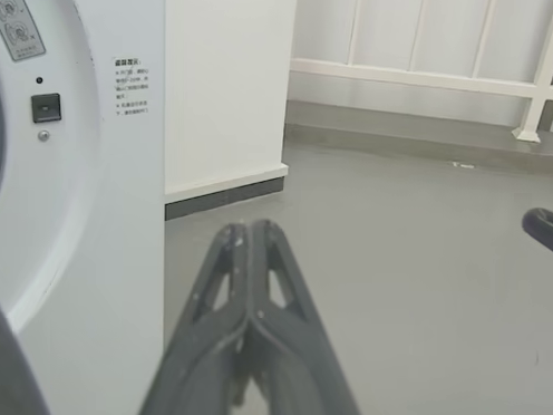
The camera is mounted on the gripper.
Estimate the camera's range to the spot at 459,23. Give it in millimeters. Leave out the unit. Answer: 1880
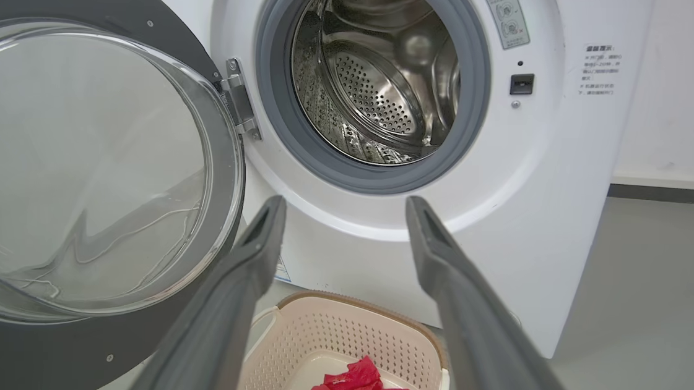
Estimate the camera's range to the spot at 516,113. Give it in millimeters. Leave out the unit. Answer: 354
